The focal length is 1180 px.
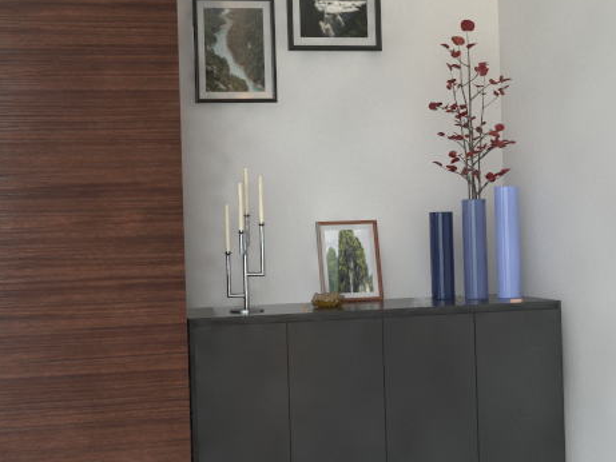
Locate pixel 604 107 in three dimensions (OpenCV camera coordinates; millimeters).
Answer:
(824, -345, 3344)

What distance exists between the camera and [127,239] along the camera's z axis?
3151mm

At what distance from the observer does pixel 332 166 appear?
3777 mm

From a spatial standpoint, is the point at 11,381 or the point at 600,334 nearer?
the point at 11,381

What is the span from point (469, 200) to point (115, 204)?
1162mm

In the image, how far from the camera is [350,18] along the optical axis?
379 cm

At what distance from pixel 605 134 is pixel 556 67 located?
34 centimetres

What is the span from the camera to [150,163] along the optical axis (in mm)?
3167

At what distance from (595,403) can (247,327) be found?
3.37 ft

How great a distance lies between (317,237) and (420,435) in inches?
28.0

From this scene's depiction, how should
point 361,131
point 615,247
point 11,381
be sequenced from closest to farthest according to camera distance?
point 11,381, point 615,247, point 361,131

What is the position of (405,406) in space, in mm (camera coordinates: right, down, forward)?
(279, 505, 3425)

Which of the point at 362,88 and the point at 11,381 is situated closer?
the point at 11,381

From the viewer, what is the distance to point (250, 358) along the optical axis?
3289mm

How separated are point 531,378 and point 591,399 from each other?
0.59 ft

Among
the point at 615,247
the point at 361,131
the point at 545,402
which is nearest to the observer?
the point at 615,247

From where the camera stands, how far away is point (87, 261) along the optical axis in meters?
3.12

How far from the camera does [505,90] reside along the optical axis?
3.91 meters

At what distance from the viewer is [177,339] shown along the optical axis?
10.5ft

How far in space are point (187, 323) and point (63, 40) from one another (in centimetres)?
84

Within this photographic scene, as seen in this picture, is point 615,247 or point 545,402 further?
point 545,402

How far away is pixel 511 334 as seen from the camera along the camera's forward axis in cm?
352

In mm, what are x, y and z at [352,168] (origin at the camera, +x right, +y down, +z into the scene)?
(140, -199, 3797)
